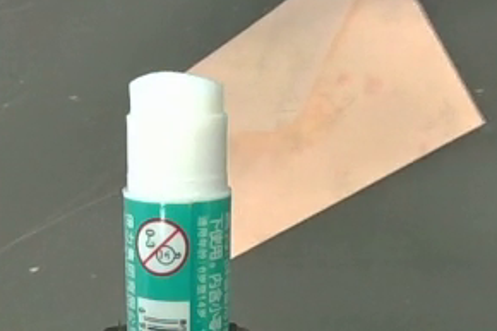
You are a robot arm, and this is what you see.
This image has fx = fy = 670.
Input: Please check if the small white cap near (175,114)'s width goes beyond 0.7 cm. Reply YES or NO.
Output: YES
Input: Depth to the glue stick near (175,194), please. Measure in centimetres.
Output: About 11.4 cm from the camera.
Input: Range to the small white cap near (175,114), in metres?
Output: It's about 0.111 m away.
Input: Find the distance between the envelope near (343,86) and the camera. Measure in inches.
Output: That's 12.9 in.
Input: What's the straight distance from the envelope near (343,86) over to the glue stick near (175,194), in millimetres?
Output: Roughly 240 mm in a straight line.
